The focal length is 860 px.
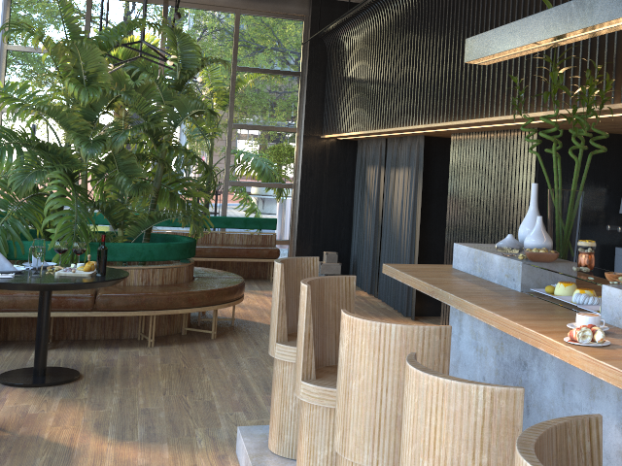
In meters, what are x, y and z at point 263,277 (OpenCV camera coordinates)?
(-0.64, 0.61, 12.59)

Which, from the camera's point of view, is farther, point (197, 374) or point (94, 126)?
point (94, 126)

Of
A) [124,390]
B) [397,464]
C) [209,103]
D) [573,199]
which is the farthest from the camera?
[209,103]

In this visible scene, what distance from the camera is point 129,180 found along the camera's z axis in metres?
8.21

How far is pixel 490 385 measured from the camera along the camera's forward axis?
6.90 feet

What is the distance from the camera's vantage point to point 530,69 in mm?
5669

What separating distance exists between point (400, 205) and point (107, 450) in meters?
5.53

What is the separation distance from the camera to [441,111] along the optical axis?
24.2 feet

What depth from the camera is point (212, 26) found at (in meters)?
12.3

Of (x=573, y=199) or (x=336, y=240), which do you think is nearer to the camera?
(x=573, y=199)

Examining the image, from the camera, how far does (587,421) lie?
184 centimetres

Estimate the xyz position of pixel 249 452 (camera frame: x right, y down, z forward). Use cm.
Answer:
(-29, 111, 466)

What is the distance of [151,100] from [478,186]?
348 cm

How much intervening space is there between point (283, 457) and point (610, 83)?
2.56 metres

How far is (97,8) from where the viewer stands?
39.5ft

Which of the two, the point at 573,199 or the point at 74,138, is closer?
the point at 573,199

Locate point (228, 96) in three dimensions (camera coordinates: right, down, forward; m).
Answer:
(-1.15, -1.94, 12.46)

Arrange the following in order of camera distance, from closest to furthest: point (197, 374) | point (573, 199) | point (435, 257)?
point (573, 199), point (197, 374), point (435, 257)

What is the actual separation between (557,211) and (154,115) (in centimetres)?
540

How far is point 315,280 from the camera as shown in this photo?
13.1ft

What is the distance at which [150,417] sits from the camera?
578 centimetres

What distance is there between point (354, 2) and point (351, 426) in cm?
1023

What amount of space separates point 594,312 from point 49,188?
5495 mm
